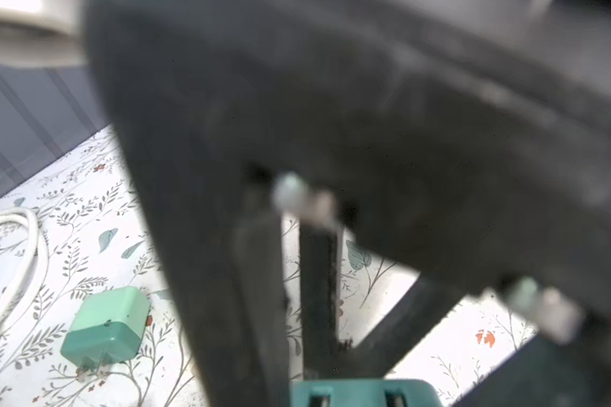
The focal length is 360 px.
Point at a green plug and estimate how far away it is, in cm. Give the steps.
Location: (104, 327)
Opposite edges: (76, 313), (141, 344)
Span in the image = √((141 − 76)² + (344 − 313)²) = 72 px
True span ≈ 4.9 cm
Distance from the camera = focal length × true span / span in the image = 360 × 4.9 / 72 = 24.5 cm
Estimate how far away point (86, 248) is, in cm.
34.4
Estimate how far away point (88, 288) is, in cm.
30.8
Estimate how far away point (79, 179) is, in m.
0.430
